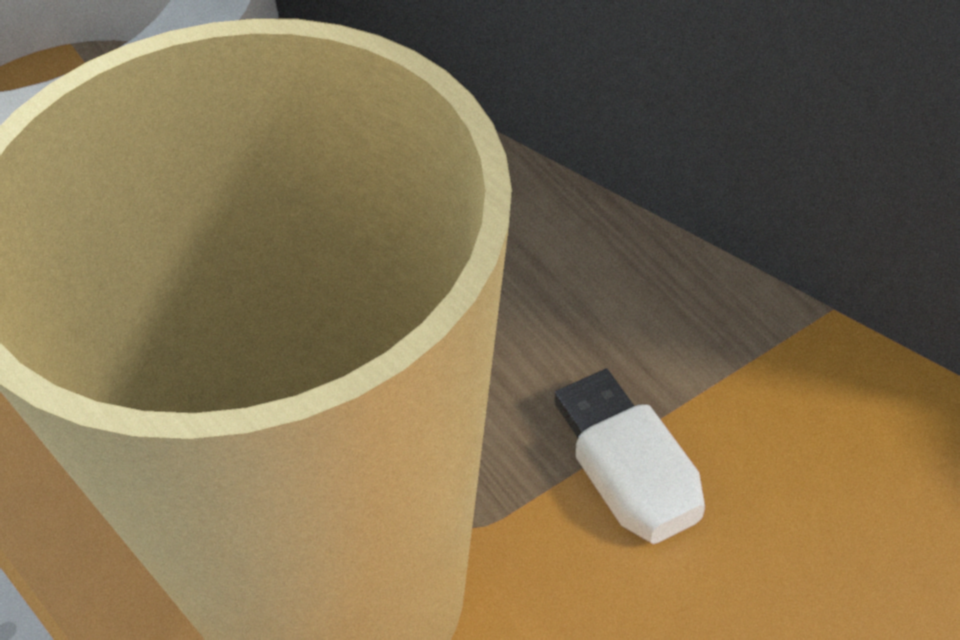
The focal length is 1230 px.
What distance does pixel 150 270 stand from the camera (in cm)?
18.0

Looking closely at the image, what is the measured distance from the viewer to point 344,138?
17.1cm

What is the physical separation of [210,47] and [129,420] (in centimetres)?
6.0

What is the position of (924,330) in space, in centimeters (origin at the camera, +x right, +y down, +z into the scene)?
(8.9, 0.2, 24.5)

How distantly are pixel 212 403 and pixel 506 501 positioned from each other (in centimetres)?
6.1

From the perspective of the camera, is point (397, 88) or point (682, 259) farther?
point (682, 259)

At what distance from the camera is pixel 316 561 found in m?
0.153

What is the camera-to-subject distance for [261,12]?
10.23 inches

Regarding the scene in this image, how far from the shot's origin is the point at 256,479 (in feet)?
0.431

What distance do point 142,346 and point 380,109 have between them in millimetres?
53

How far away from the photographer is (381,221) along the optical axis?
0.589ft

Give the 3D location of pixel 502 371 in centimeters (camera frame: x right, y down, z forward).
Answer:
(0.5, 1.1, 25.1)

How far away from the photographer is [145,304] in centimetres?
18.2

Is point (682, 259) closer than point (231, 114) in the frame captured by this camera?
No

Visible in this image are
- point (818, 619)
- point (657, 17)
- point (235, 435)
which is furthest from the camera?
point (657, 17)

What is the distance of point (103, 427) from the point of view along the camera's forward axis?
0.124 m

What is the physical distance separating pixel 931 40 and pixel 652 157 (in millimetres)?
74
